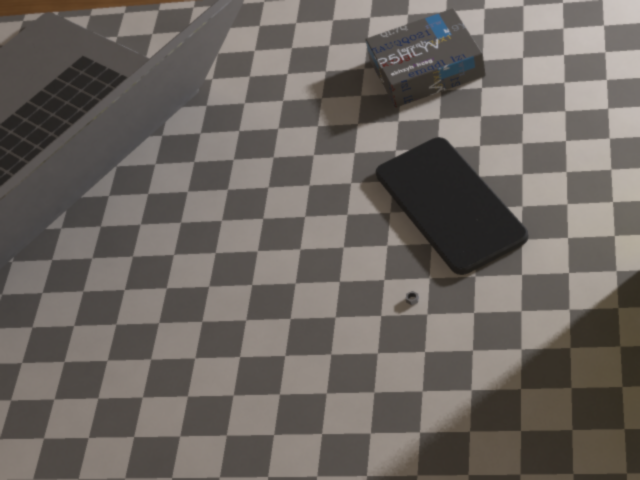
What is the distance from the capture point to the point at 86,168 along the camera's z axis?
46.95 inches

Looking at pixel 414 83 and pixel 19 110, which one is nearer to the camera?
pixel 414 83

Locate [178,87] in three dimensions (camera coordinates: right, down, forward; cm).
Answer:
(-12.5, -13.5, 124.2)

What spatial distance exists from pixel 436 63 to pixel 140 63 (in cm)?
29.7

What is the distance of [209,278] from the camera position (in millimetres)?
1173

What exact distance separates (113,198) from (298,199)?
0.172 m

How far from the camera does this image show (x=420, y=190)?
118.5cm

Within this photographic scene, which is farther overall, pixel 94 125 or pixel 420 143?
pixel 420 143

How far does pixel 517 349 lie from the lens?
1.069 metres

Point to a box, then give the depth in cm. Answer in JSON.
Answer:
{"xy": [425, 57], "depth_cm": 126.6}

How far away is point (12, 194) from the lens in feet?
3.422

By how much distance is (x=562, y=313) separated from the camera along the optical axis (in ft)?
3.555

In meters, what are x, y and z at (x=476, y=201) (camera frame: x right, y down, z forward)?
(0.130, -0.032, 1.166)

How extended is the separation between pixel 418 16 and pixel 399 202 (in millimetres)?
250

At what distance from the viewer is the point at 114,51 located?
1378mm

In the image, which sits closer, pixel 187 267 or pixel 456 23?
pixel 187 267

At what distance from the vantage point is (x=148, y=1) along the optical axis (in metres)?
2.820

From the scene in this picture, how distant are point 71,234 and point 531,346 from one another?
42.5cm
